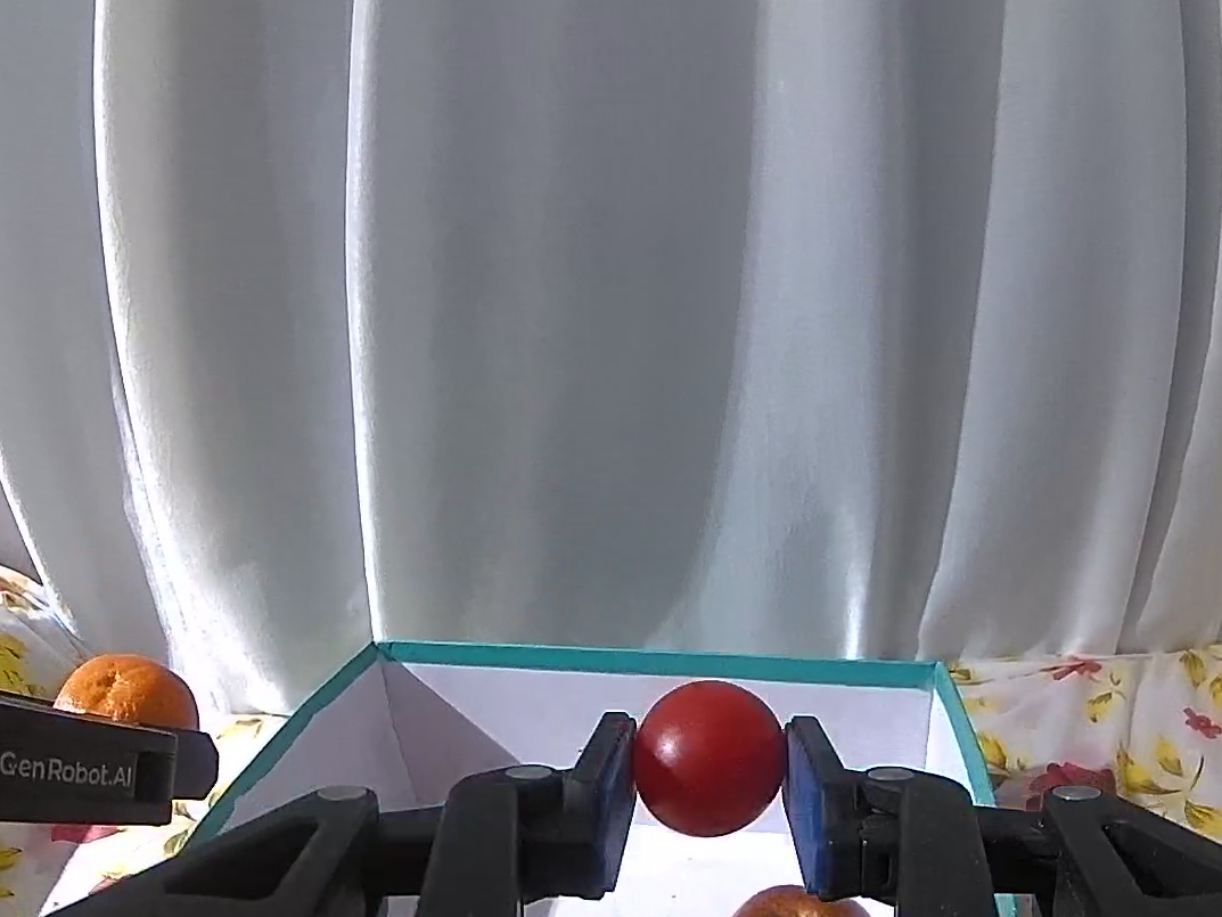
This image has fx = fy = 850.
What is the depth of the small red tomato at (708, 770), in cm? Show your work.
Physical size ≈ 2.5 cm
Opposite edges: (708, 681), (708, 836)
Apparent size = 836 - 681 = 155 px
Depth = focal length * physical size / apparent size = 850 * 2.5 / 155 = 13.7 cm
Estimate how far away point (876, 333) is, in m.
0.441
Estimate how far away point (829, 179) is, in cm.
40.9
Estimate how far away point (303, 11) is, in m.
0.354
